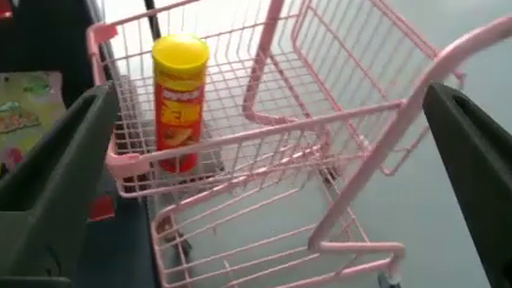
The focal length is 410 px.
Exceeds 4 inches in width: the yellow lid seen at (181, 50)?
Nope.
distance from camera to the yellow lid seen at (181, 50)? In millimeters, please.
495 millimeters.
